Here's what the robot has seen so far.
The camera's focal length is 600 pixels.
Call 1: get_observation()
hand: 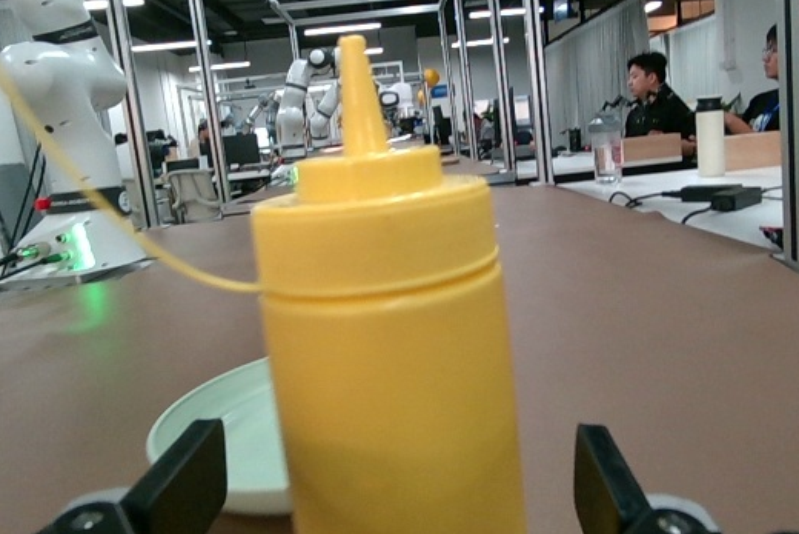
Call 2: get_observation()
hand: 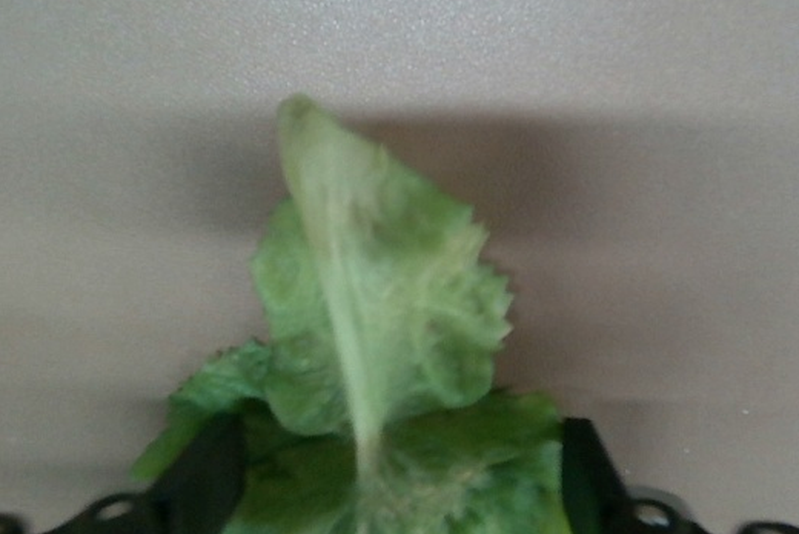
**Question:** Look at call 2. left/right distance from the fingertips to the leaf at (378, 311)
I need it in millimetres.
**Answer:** left: 3

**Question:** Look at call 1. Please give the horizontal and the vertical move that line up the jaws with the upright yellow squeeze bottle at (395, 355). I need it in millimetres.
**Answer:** left: 0, up: 34

